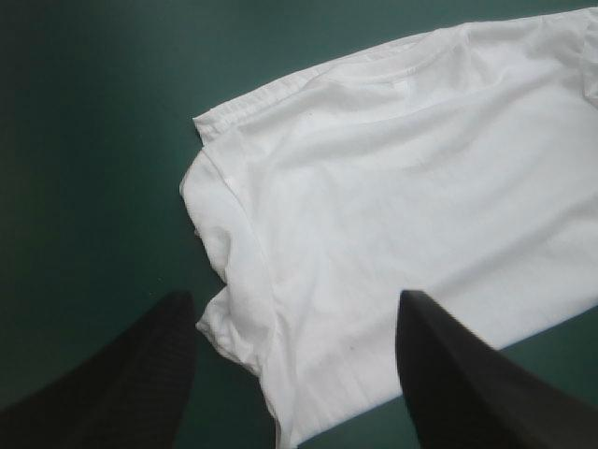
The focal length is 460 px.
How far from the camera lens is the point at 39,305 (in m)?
0.368

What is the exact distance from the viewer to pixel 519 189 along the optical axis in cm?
42.5

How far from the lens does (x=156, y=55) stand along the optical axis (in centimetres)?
43.8

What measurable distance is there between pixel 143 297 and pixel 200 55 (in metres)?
0.229

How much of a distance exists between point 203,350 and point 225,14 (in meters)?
0.314

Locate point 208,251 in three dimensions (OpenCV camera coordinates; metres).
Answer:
(-0.071, 0.041, 0.382)

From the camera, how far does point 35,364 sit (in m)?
0.356

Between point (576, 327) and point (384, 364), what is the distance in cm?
16.8

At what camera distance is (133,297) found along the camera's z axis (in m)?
0.375

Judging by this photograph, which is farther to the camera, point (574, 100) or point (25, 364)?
point (574, 100)

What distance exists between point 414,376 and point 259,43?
0.399 meters

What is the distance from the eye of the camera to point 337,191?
1.346 ft

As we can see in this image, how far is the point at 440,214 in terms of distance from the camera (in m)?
0.411

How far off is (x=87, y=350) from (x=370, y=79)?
13.30 inches

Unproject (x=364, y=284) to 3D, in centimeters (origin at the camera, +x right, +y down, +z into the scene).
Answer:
(5.9, 7.0, 38.7)

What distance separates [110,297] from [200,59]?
0.230 m

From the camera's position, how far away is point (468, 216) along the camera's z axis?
16.25 inches

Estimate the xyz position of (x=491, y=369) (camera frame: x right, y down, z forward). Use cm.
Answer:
(3.4, 2.9, 8.0)

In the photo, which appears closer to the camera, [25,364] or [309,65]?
[25,364]

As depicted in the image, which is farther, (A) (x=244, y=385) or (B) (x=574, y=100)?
(B) (x=574, y=100)

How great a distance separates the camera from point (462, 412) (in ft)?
0.261
